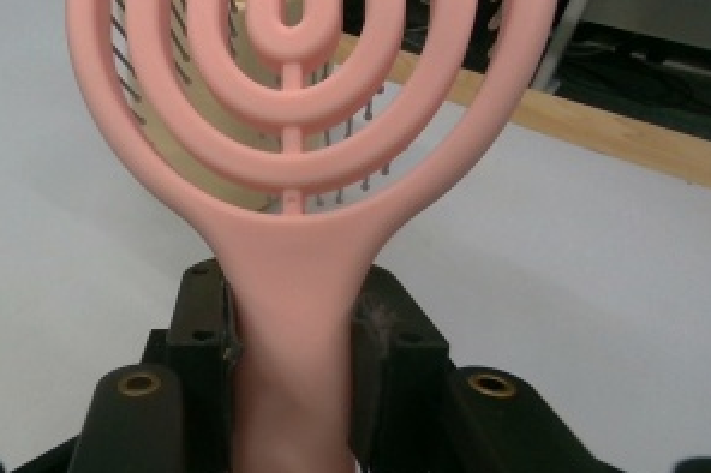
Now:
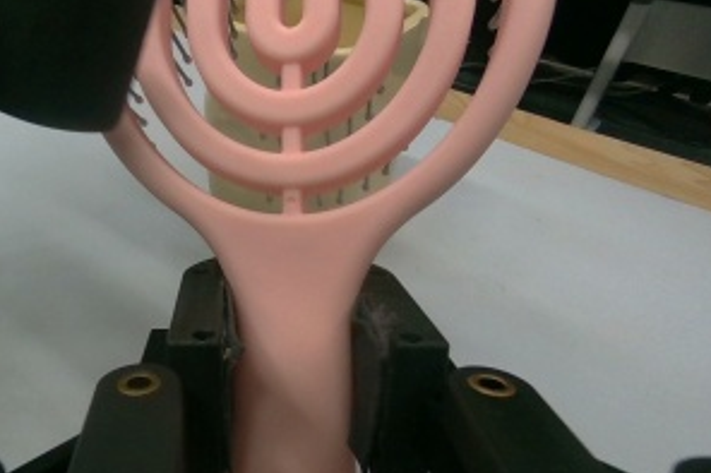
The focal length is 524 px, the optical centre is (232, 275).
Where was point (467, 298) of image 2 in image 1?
[392, 252]
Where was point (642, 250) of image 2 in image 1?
[564, 201]
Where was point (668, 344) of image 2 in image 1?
[580, 289]
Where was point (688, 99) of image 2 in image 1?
[644, 58]
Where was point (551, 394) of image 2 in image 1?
[465, 340]
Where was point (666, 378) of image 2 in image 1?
[574, 320]
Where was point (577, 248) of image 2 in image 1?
[503, 200]
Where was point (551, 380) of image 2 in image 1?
[467, 327]
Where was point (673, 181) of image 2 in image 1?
[603, 134]
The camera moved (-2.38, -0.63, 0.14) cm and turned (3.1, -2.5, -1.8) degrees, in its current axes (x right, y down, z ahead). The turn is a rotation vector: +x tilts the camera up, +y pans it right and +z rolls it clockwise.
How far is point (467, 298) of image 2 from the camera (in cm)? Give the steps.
Same point in image 1: (392, 252)
Lens distortion: small
With the camera's turn undone = (392, 252) rotated by (-3.1, 2.5, 1.8) degrees = (417, 286)
Shift in x = 417 - 467 = -50 px
Pixels from centre = 417 - 232 = 185 px
Depth = (focal length * move right - pixels from centre * move ahead) / shift = (524 * (-2.38) - 185 * 0.14) / (-50) = (-1247.12 - 25.9) / (-50) = -1273.02 / (-50) = 25.5 cm
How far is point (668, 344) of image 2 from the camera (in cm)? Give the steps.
Same point in image 1: (580, 289)
Lens distortion: small
With the camera's turn undone = (580, 289) rotated by (-3.1, 2.5, 1.8) degrees = (614, 330)
Shift in x = 614 - 668 = -54 px
Pixels from centre = 614 - 232 = 382 px
Depth = (focal length * move right - pixels from centre * move ahead) / shift = (524 * (-2.38) - 382 * 0.14) / (-54) = (-1247.12 - 53.48) / (-54) = -1300.6 / (-54) = 24.1 cm
